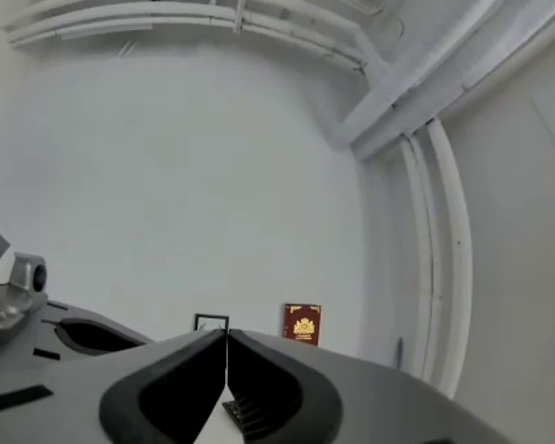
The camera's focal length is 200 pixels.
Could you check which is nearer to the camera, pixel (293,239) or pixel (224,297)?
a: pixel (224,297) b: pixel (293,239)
a: pixel (224,297)
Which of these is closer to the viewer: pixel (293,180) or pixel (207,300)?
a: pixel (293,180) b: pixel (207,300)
b: pixel (207,300)
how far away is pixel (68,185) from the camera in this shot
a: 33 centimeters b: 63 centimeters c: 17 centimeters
b: 63 centimeters
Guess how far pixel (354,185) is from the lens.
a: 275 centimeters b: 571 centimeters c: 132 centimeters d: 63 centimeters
c: 132 centimeters
